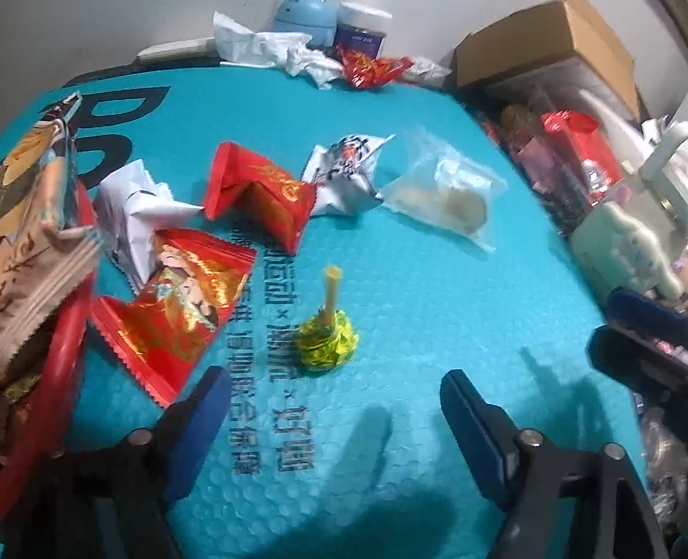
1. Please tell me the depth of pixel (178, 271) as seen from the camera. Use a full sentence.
Relative to the camera, pixel (178, 271) sits at a depth of 12.4 centimetres.
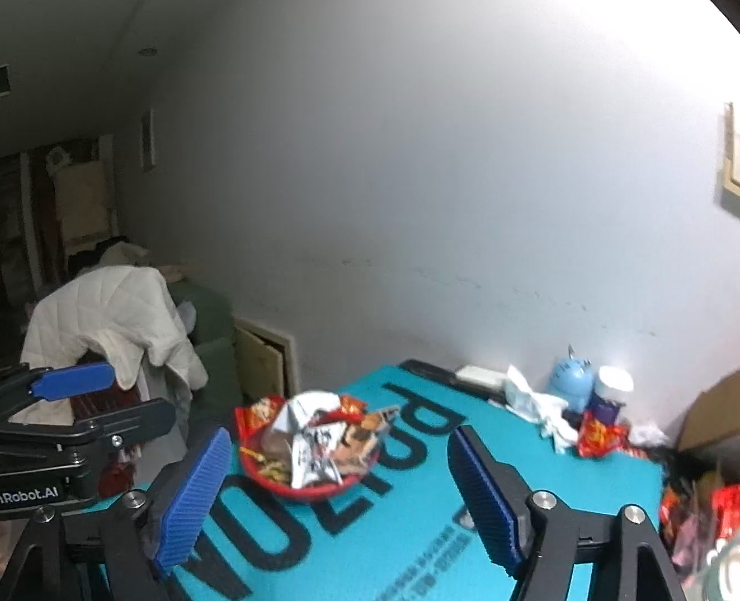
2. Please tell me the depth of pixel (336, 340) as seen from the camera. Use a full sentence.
Relative to the camera, pixel (336, 340) sits at a depth of 94.1 centimetres.
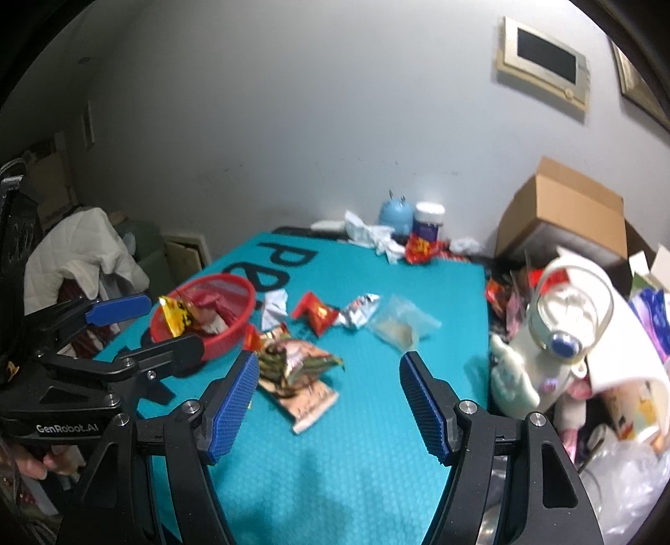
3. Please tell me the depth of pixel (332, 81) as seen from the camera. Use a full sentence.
Relative to the camera, pixel (332, 81) sits at a depth of 48.1 centimetres.
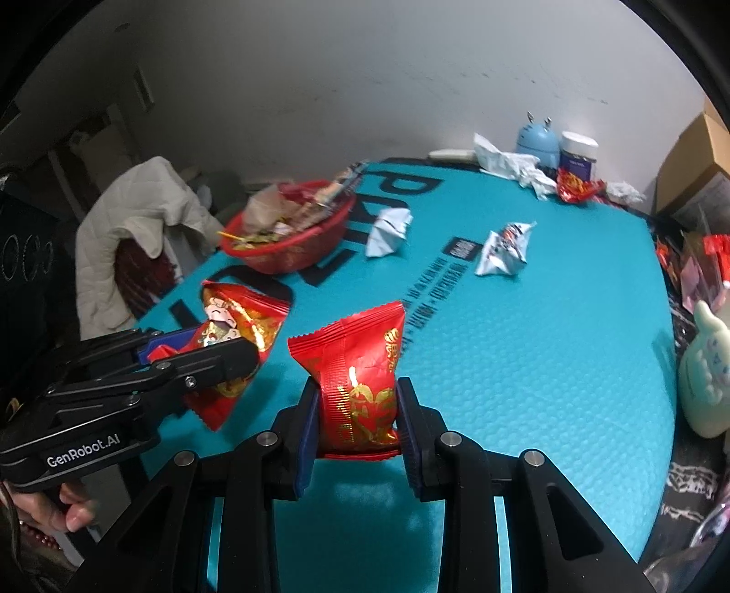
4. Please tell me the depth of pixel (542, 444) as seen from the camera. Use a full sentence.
Relative to the camera, pixel (542, 444) sits at a depth of 13.9 centimetres.
